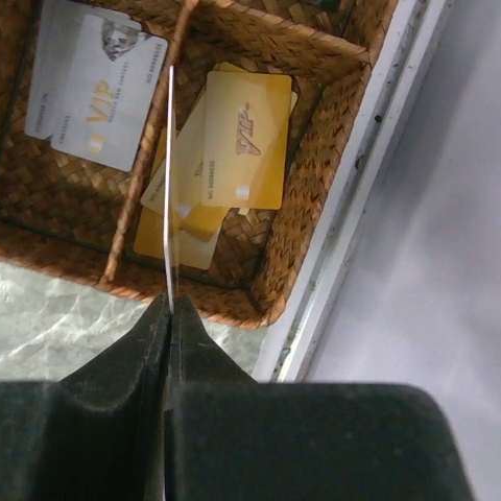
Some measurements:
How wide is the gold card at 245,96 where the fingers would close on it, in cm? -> Around 5.3 centimetres.
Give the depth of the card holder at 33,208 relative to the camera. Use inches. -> Around 11.9 inches.
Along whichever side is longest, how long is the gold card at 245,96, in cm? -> Around 8.5 centimetres.
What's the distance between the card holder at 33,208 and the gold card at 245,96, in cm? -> Around 15.7 centimetres.
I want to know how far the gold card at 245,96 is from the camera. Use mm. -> Around 289 millimetres.
